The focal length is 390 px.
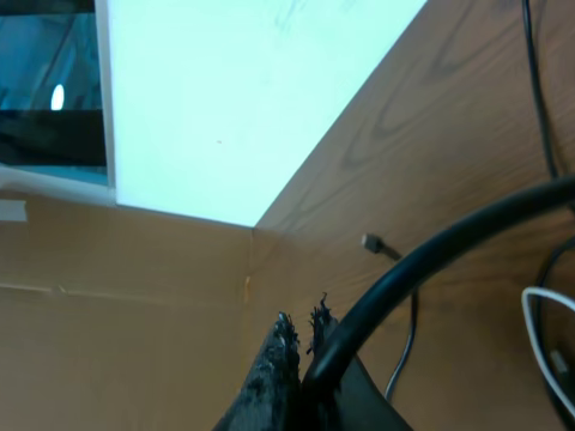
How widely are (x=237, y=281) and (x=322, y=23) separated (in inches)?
26.04

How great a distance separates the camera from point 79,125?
2.585 feet

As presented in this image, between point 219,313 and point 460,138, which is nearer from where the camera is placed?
point 460,138

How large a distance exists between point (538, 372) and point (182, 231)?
844mm

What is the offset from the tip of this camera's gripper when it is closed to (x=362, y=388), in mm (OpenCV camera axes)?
(10, -7, -33)

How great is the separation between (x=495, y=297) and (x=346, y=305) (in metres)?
0.230

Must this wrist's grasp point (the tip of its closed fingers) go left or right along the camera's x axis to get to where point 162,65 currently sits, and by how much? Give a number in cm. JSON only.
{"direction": "left", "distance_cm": 18.3}

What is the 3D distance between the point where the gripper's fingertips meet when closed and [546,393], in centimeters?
22.7

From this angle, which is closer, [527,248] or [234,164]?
[527,248]

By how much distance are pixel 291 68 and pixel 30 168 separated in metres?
0.706

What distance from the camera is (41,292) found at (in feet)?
2.690

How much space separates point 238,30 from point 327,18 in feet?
0.376

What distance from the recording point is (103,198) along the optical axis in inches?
36.76

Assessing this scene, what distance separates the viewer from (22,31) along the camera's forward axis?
0.590m

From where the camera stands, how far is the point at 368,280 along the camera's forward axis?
45.8 centimetres

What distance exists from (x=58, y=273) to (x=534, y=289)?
889 millimetres

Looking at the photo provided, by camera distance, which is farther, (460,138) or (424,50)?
(424,50)

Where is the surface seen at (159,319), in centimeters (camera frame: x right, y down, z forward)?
(-28.6, 23.3, 87.8)

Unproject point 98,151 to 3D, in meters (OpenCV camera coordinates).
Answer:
(-0.416, -0.142, 0.861)

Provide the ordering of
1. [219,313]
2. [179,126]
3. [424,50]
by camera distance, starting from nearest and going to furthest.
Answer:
[424,50] → [179,126] → [219,313]

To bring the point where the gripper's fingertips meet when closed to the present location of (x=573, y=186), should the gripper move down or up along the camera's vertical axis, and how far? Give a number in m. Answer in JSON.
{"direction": "up", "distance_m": 0.041}

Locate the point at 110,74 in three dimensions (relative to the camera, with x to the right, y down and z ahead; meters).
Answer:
(-0.268, -0.214, 0.590)

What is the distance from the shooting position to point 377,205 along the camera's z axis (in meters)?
0.468

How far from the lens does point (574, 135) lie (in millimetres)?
249

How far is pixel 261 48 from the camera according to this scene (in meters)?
0.521

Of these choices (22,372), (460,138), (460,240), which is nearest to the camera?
(460,240)

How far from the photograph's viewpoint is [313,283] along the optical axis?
0.607 m
